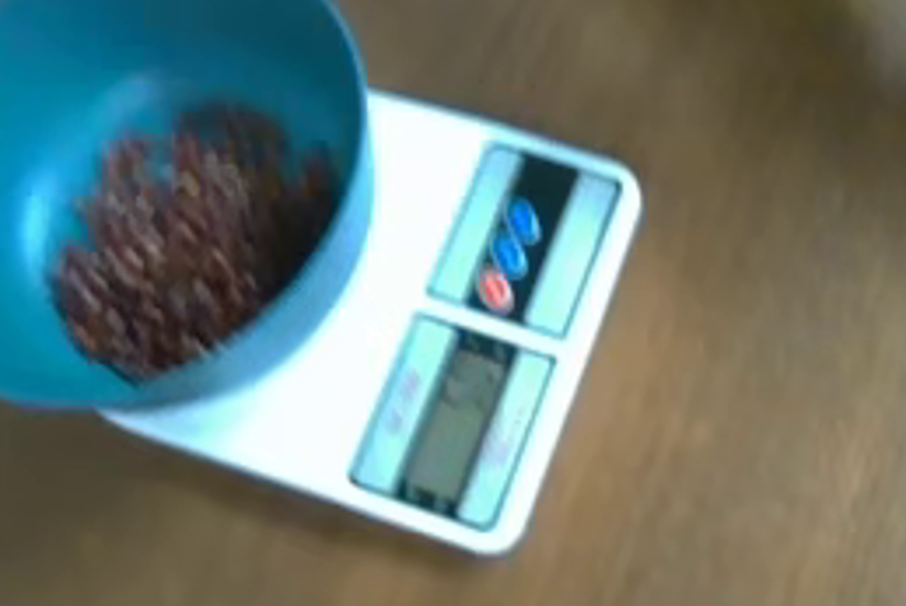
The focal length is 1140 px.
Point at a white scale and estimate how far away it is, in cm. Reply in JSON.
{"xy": [400, 418], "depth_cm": 40.3}
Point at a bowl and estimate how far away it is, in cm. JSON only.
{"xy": [159, 22], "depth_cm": 41.1}
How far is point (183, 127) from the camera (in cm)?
42.8
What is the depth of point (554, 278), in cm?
41.8
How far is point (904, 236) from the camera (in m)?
0.425
